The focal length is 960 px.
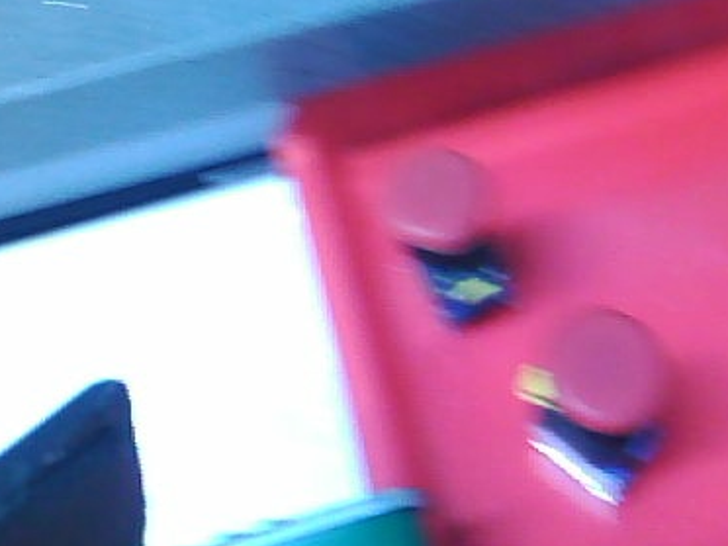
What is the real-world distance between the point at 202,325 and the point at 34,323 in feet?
0.234

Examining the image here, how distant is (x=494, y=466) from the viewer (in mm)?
360

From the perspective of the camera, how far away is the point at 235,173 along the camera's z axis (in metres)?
0.439

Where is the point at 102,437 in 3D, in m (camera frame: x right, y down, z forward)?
(-0.027, 0.017, 0.106)

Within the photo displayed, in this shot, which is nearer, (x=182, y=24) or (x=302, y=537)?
(x=302, y=537)

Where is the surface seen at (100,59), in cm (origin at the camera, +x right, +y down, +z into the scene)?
(-9.5, -7.7, 35.5)

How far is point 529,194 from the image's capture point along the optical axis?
0.408 metres

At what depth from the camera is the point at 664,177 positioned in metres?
0.400

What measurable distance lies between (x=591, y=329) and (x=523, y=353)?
85 mm

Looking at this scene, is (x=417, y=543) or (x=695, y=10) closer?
(x=417, y=543)

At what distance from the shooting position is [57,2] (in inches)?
14.61

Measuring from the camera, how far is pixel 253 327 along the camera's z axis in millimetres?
405

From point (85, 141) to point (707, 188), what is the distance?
25.2cm

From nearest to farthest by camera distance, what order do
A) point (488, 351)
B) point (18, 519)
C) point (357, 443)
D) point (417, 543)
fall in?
point (18, 519)
point (417, 543)
point (357, 443)
point (488, 351)

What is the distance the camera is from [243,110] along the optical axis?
384 mm

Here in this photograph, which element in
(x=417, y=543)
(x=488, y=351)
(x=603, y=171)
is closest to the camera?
(x=417, y=543)

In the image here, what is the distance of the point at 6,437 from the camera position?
401 millimetres

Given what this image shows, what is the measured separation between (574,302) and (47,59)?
0.219m

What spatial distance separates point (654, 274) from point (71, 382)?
0.781 ft

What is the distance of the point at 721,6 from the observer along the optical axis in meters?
0.394

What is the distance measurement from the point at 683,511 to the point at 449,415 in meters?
0.091

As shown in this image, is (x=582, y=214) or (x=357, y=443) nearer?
(x=357, y=443)

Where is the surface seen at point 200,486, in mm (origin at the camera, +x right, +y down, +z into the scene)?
(-60, 79, 378)
